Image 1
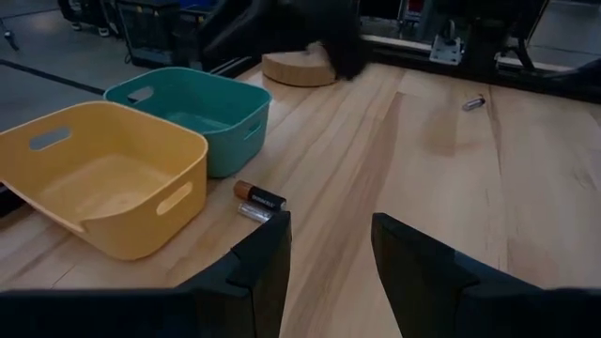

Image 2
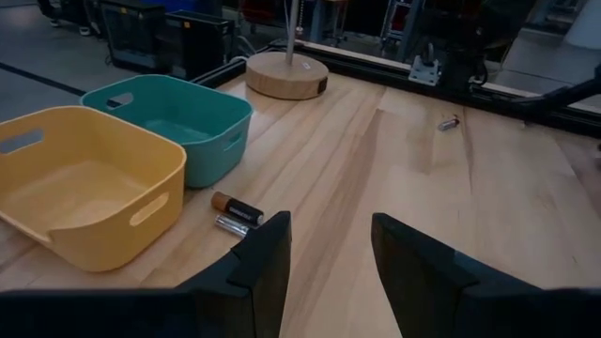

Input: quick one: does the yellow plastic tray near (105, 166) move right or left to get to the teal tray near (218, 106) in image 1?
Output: Right
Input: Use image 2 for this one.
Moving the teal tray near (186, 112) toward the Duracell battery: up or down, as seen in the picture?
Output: Down
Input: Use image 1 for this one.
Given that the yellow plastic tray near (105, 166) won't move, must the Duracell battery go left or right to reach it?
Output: Left
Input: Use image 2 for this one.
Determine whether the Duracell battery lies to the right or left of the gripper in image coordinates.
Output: Left
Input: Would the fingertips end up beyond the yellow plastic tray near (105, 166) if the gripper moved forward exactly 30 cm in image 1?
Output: Yes
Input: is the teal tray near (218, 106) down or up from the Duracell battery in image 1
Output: Up
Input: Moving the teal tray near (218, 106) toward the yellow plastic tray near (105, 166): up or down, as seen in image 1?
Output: Down
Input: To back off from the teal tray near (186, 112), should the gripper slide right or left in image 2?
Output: Right
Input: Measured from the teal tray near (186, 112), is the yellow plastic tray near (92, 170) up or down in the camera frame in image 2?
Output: Down
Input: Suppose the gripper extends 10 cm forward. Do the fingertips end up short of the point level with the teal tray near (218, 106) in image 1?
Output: Yes
